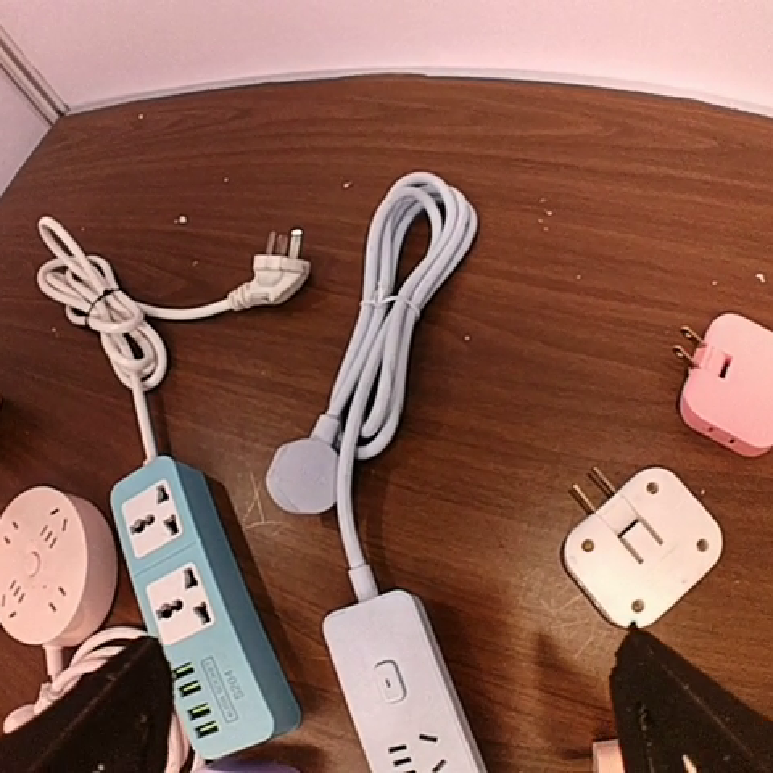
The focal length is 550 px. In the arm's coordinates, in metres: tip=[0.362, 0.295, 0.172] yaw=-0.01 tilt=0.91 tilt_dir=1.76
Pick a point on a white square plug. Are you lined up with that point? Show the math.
White square plug: at (643, 545)
Going straight down, the gripper lands at: (482, 652)
Error right in the picture ≈ 0.077 m
Error up in the picture ≈ 0.041 m
Picture right, in the arm's axes = (cos(yaw), sin(yaw)) = (cos(-0.01), sin(-0.01)) = (1.000, -0.010)
Picture up, in the arm's axes = (-sin(yaw), cos(yaw)) = (0.010, 1.000)
Move = error right × picture right + error up × picture up = 0.077 × (1.000, -0.010) + 0.041 × (0.010, 1.000) = (0.077, 0.040) m
New position = tip + move = (0.362, 0.295) + (0.077, 0.040) = (0.439, 0.335) m
Distance to move = √(0.077² + 0.040²) = 0.087 m
Lined up (within 0.02 m)? 0.087 ≥ 0.02, so no
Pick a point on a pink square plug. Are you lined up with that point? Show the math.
Pink square plug: at (739, 384)
Going straight down, the gripper lands at: (482, 652)
Error right in the picture ≈ 0.142 m
Error up in the picture ≈ 0.110 m
Picture right, in the arm's axes = (cos(yaw), sin(yaw)) = (cos(-0.01), sin(-0.01)) = (1.000, -0.010)
Picture up, in the arm's axes = (-sin(yaw), cos(yaw)) = (0.010, 1.000)
Move = error right × picture right + error up × picture up = 0.142 × (1.000, -0.010) + 0.110 × (0.010, 1.000) = (0.143, 0.109) m
New position = tip + move = (0.362, 0.295) + (0.143, 0.109) = (0.505, 0.404) m
Distance to move = √(0.143² + 0.109²) = 0.180 m
Lined up (within 0.02 m)? 0.180 ≥ 0.02, so no
